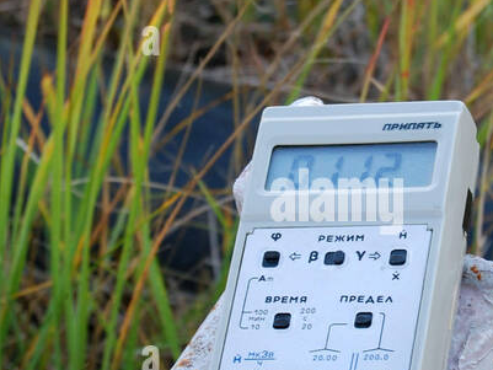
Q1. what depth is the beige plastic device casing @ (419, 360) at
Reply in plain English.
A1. The range from the camera to the beige plastic device casing @ (419, 360) is 76.6 cm.

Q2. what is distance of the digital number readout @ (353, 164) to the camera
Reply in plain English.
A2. Along the camera's viewing axis, the digital number readout @ (353, 164) is 82.0 cm out.

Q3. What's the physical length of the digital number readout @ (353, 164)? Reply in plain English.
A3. Tip to tip, the digital number readout @ (353, 164) measures about 5.7 cm.

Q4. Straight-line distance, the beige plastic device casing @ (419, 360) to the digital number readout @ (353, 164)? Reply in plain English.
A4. Taking depth into account, the beige plastic device casing @ (419, 360) and the digital number readout @ (353, 164) are 8.8 cm apart.

